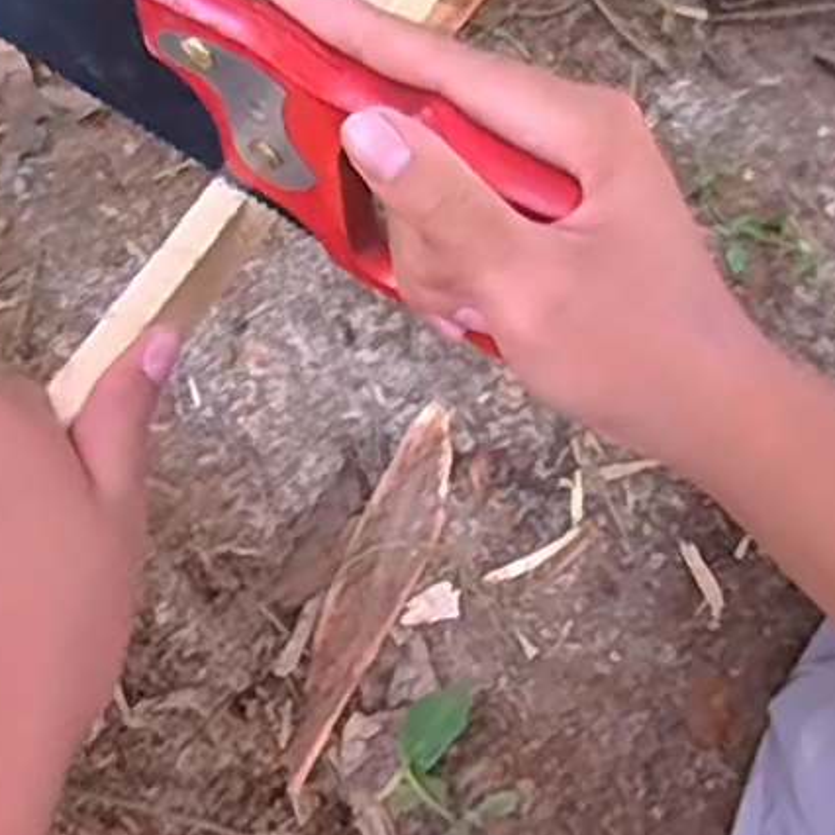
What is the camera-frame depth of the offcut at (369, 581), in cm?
47.2
